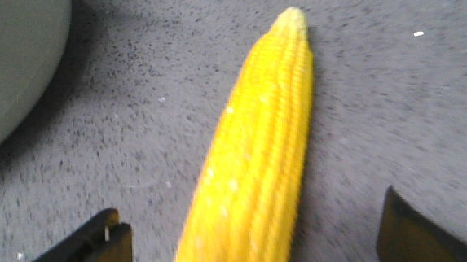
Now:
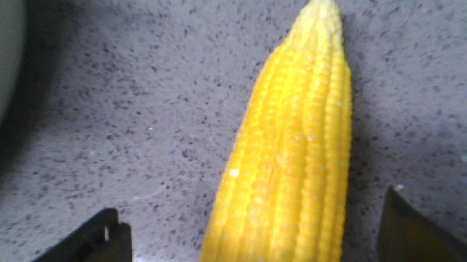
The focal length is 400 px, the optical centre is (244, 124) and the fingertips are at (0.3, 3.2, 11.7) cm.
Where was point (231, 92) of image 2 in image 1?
[225, 75]
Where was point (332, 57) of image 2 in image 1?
[299, 41]
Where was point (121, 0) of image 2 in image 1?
[143, 10]
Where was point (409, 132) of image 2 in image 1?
[353, 104]
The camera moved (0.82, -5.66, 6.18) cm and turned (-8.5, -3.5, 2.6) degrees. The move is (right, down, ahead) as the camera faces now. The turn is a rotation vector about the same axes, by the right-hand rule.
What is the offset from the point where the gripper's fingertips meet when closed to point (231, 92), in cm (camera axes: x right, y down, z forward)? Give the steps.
In image 1: (225, 75)
Lens distortion: small
With the camera's turn undone = (225, 75) rotated by (8.5, 3.5, -2.6) degrees = (246, 14)
Parallax in y = 14 − 92 = -78 px
Pixels from centre = 14 − 124 = -110 px
Depth = (focal length × move down − pixels from centre × move ahead) ÷ parallax = (400 × (-5.66) − (-110) × 6.18) ÷ (-78) = (-2264 − (-679.8)) ÷ (-78) = -1584.2 ÷ (-78) = 20.3 cm
Right of the camera = (x − centre x) × depth ÷ focal length = (231 − 244) × 20.3 ÷ 400 = -0.7 cm
Down from the camera = (y − centre y) × depth ÷ focal length = (92 − 124) × 20.3 ÷ 400 = -1.6 cm
Offset = (right, down, depth) − fingertips = (-0.7, -1.6, 20.3) − (0.3, 3.2, 11.7) = (-1.0, -4.8, 8.6) cm
Between the fingers? no
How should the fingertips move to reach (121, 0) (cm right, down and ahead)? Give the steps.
In image 1: (143, 10)
Lens distortion: small
With the camera's turn undone = (143, 10) rotated by (8.5, 3.5, -2.6) degrees = (157, -51)
Parallax in y = -51 − 0 = -51 px
Pixels from centre = -51 − 124 = -175 px
Depth = (focal length × move down − pixels from centre × move ahead) ÷ parallax = (400 × (-5.66) − (-175) × 6.18) ÷ (-51) = (-2264 − (-1081.5)) ÷ (-51) = -1182.5 ÷ (-51) = 23.2 cm
Right of the camera = (x − centre x) × depth ÷ focal length = (121 − 244) × 23.2 ÷ 400 = -7.1 cm
Down from the camera = (y − centre y) × depth ÷ focal length = (0 − 124) × 23.2 ÷ 400 = -7.2 cm
Offset = (right, down, depth) − fingertips = (-7.1, -7.2, 23.2) − (0.3, 3.2, 11.7) = (-7.4, -10.4, 11.5) cm
Between the fingers? no
